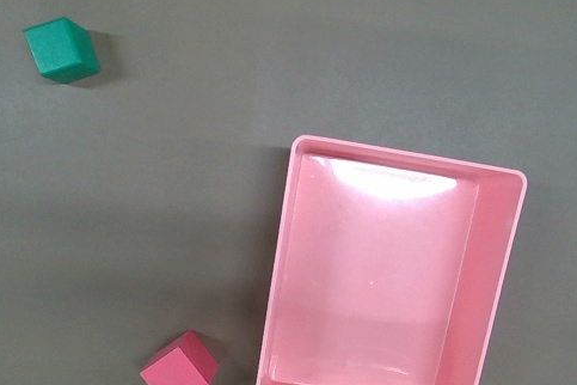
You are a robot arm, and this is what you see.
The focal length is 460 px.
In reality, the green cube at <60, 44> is 63 millimeters wide.
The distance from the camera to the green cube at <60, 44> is 487 millimeters.
